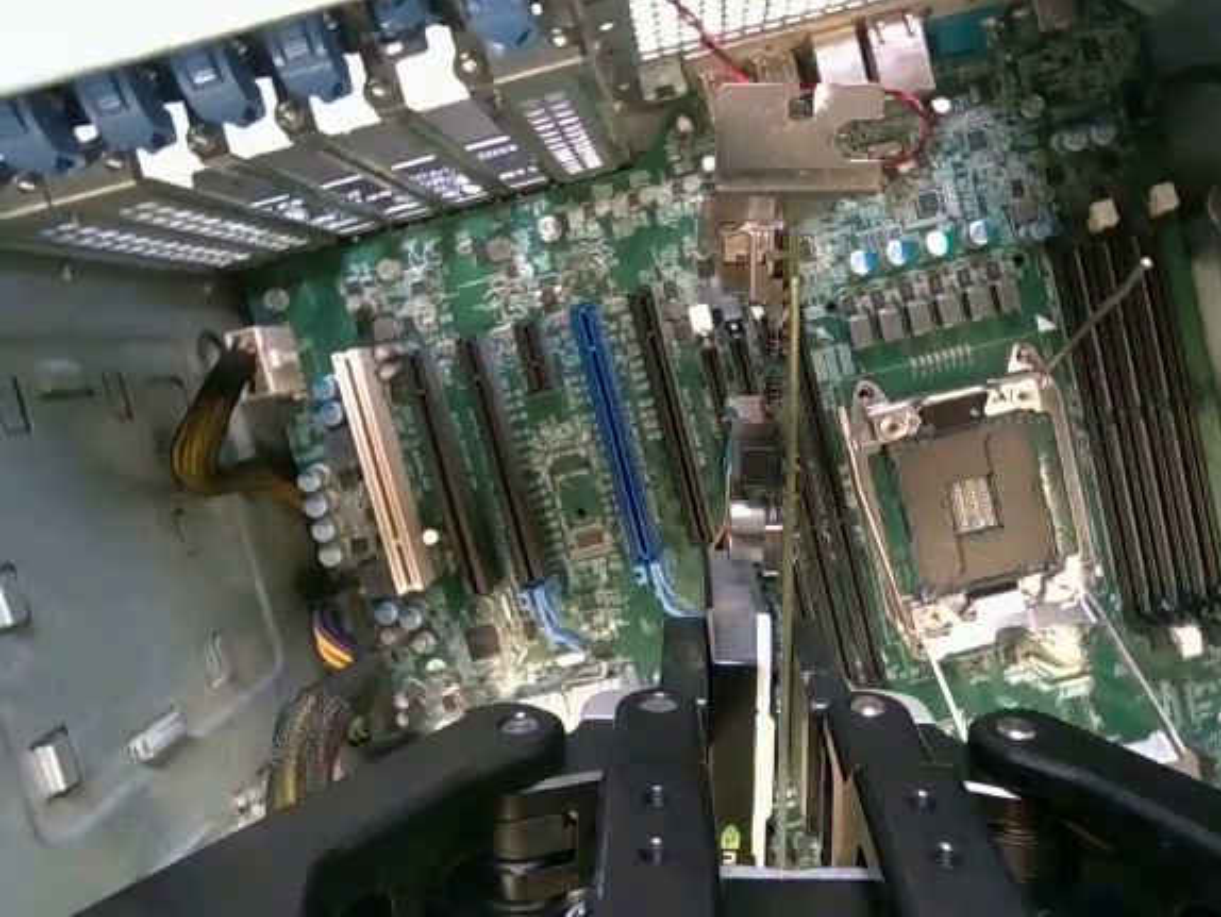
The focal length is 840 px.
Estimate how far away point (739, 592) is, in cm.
15.0
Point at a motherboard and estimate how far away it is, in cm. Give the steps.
Location: (532, 369)
Opposite edges: (327, 570), (1214, 386)
Apparent size = √((1214 − 327)² + (570 − 386)²) = 906 px
Physical size ≈ 32.0 cm
Distance = focal length × physical size / apparent size = 840 × 32.0 / 906 = 29.7 cm
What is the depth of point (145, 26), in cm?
13.8
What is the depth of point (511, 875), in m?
0.10
